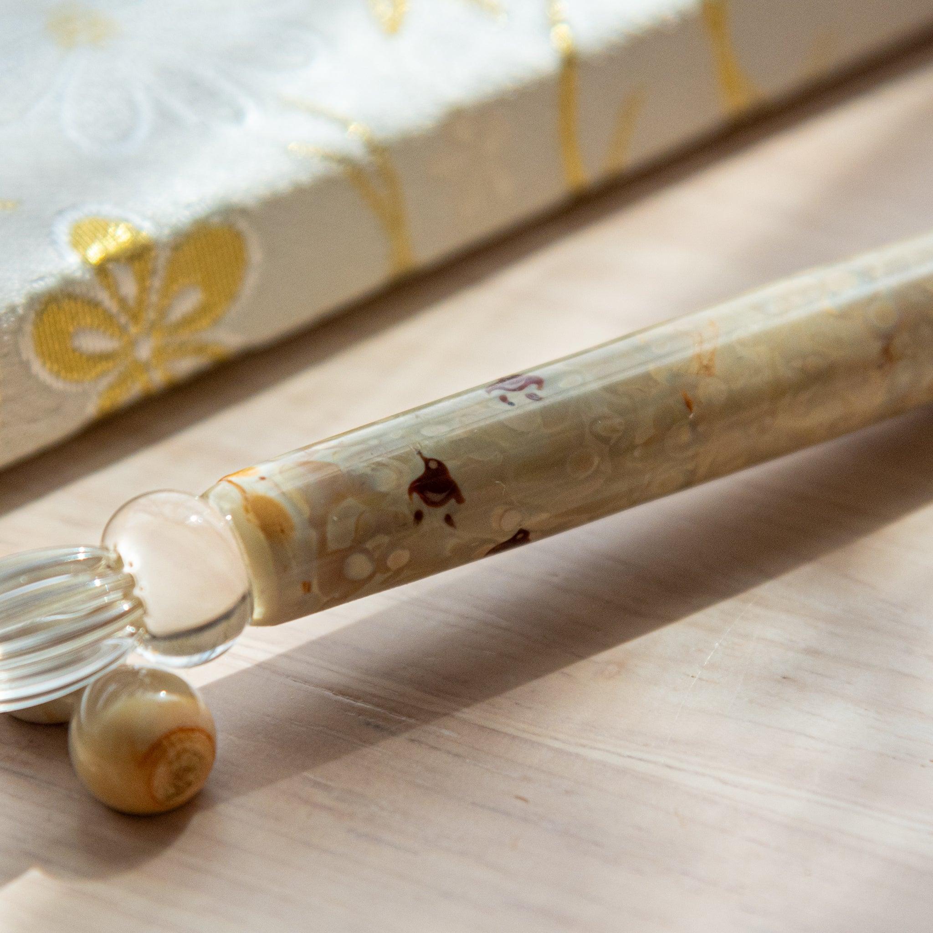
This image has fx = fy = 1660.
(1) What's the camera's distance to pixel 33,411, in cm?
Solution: About 12.9 centimetres.
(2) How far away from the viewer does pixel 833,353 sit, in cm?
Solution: About 12.1 centimetres.
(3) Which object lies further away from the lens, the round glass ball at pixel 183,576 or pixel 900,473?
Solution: Pixel 900,473.
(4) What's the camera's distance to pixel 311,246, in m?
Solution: About 0.141 metres.
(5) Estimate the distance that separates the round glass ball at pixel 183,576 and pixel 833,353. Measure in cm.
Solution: About 5.0 centimetres.
